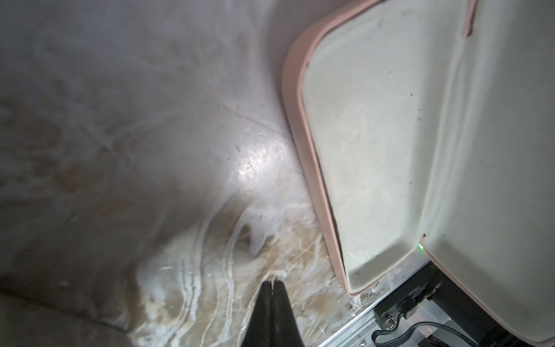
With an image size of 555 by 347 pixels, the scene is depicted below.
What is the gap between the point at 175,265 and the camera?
0.084 meters

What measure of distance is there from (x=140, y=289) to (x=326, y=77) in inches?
4.29

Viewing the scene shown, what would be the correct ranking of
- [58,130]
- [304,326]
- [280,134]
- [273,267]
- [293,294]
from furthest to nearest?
[304,326], [293,294], [273,267], [280,134], [58,130]

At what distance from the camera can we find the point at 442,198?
13.5cm

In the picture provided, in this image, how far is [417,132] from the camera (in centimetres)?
10.3

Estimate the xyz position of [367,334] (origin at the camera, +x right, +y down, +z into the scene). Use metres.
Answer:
(0.125, 0.192, 0.258)

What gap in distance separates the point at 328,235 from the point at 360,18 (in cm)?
9.4

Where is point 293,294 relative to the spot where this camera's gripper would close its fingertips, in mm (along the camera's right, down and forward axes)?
(14, 25, 42)

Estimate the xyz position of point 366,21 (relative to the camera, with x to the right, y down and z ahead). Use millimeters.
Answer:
(31, -49, 64)

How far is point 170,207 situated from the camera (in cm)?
7.1

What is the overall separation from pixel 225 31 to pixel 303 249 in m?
0.105

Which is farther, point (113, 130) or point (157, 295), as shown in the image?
point (157, 295)

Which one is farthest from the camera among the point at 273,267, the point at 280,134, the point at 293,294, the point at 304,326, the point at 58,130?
the point at 304,326

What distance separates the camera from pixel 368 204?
11.8cm

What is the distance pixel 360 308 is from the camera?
211mm

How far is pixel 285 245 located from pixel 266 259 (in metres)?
0.013

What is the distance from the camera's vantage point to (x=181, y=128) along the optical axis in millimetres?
61

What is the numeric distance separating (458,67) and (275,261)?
0.128 metres

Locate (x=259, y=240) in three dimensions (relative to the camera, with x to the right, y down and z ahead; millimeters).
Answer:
(-7, 29, 98)

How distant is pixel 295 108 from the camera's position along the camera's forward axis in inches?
2.62

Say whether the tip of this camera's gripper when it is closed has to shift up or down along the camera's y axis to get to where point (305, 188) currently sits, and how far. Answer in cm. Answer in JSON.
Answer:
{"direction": "up", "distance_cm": 4.7}

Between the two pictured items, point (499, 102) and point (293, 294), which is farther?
point (293, 294)

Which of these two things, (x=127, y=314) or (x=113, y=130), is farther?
(x=127, y=314)

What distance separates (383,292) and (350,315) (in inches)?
1.74

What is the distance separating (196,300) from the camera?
0.100 m

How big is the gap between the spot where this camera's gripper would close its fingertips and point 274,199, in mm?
42

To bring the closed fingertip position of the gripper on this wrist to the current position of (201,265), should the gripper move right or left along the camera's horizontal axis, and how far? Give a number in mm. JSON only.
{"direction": "left", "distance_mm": 34}
